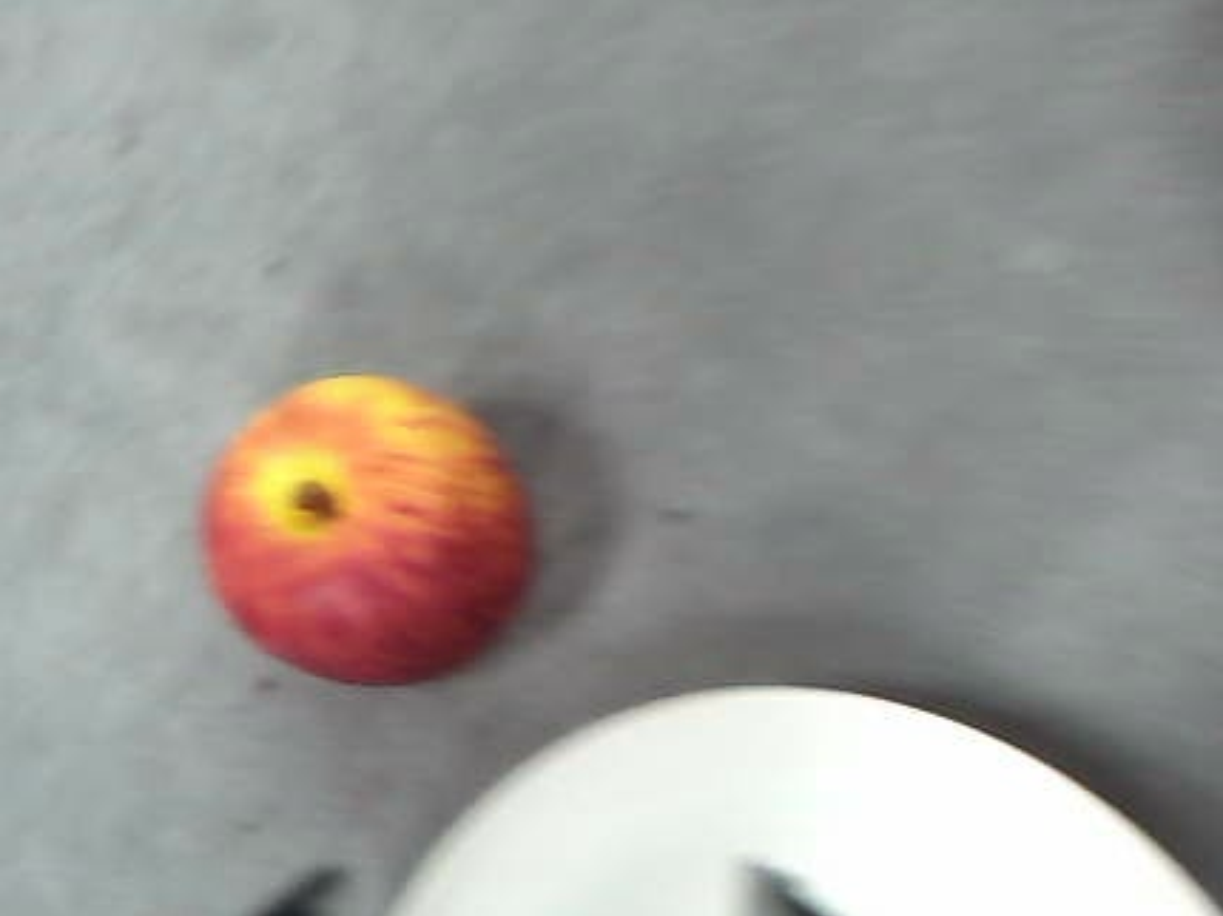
If the hand sits mid-frame, which side of it, left or right, has less room to spare because of the apple?
A) left
B) right
Answer:
A) left
If we cropped this photo down to only its right half, would the apple still be in it?
A) yes
B) no
Answer:
B) no
